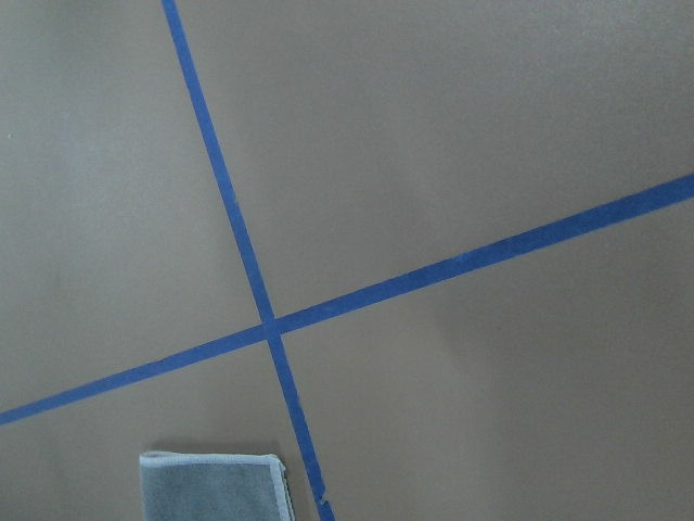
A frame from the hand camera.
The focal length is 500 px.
From where the picture was taken, the surface at (113, 483) is about 37 cm away.
From where the picture was taken, the surface at (671, 353) is about 22 cm away.
From where the picture was taken, the surface at (118, 229) is about 36 cm away.
From where the picture was taken, the surface at (400, 281) is about 27 cm away.
From where the picture was taken, the surface at (517, 395) is about 25 cm away.
From where the picture was taken, the surface at (335, 351) is about 29 cm away.
From the lens, the surface at (27, 59) is about 40 cm away.
The actual distance between the surface at (400, 281) and the surface at (671, 353) is close to 13 cm.
